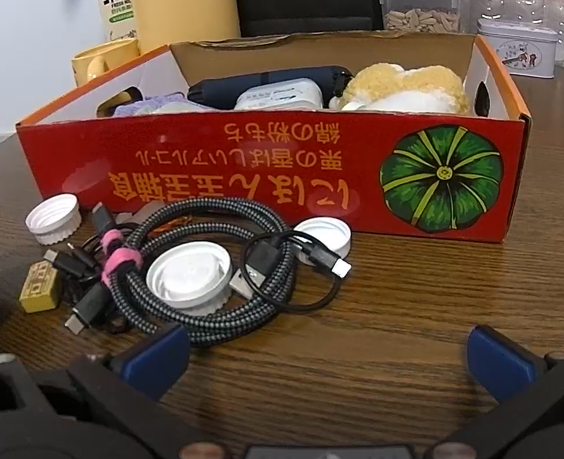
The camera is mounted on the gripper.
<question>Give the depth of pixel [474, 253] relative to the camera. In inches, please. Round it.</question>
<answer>8 inches</answer>
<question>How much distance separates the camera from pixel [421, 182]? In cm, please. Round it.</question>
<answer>20 centimeters</answer>
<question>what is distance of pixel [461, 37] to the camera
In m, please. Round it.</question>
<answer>0.34 meters</answer>
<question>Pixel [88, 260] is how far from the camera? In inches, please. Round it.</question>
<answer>8 inches</answer>
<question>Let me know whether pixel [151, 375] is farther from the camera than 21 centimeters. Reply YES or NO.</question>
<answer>NO</answer>
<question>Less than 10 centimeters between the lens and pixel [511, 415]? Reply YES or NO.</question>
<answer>YES</answer>
